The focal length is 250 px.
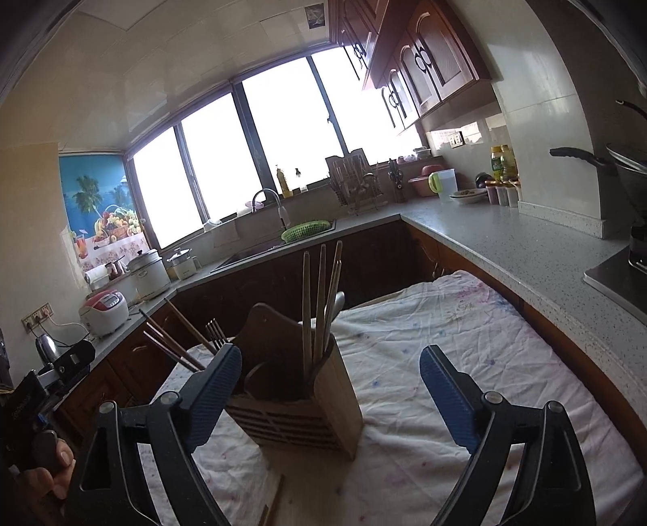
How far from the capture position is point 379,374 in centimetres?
34.5

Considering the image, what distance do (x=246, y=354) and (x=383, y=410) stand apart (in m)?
0.18

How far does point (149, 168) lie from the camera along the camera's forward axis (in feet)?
5.81

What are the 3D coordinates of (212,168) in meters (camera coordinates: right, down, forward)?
(-0.987, -0.925, 1.812)

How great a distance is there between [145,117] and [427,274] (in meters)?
2.47

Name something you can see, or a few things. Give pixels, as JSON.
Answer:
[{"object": "fork", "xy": [216, 333]}]

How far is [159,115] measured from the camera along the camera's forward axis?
1491 mm

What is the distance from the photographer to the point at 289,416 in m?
0.21

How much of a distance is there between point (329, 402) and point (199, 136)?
7.570 feet

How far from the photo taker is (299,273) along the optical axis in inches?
51.73

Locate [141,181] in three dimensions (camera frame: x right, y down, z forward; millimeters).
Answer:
(-1845, -950, 1811)

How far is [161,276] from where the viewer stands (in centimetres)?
140.3

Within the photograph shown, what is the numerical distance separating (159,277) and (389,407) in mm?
1637

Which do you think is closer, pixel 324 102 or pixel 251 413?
pixel 251 413

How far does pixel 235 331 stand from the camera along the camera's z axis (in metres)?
1.46

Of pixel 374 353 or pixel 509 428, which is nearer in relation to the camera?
pixel 509 428

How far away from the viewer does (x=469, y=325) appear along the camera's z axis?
1.199ft

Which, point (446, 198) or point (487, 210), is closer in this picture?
point (487, 210)
